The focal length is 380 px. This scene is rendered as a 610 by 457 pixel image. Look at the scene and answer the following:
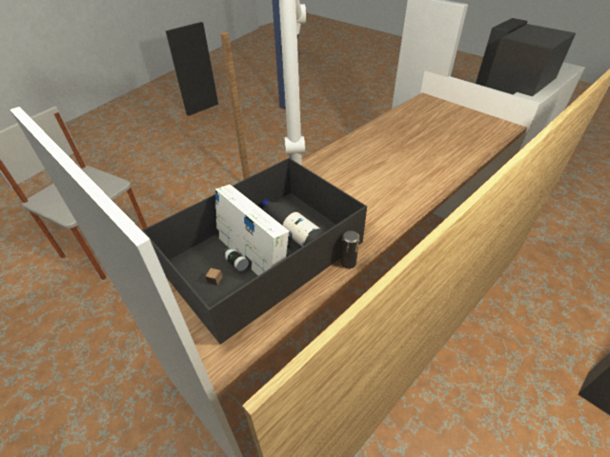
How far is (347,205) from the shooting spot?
1305 mm

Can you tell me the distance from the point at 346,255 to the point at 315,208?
325mm

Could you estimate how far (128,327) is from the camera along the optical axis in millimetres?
2032

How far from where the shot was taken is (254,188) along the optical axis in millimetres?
1405

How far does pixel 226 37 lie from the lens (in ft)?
7.016

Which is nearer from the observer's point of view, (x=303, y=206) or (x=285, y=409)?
(x=285, y=409)

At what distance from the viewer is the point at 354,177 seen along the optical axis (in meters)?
1.638

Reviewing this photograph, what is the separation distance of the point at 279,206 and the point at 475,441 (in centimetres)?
129.7

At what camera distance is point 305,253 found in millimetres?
1124

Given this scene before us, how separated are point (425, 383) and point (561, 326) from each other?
2.763 ft

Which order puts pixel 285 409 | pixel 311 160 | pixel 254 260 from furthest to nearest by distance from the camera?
pixel 311 160 → pixel 254 260 → pixel 285 409

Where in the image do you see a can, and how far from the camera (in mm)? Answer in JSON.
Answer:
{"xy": [350, 249], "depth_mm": 1192}

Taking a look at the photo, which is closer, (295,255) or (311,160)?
(295,255)

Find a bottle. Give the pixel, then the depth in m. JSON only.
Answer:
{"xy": [293, 222], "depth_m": 1.307}

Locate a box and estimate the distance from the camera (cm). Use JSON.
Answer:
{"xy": [249, 229], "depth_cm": 116.9}

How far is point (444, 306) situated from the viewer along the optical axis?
135.5 cm

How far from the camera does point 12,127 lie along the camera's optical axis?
6.339 feet

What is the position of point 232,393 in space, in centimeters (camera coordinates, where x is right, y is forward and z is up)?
(-34.1, 176.0, -77.4)

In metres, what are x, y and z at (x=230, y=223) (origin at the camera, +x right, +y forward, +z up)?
(-0.249, 1.252, 0.017)

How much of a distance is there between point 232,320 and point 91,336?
1367mm
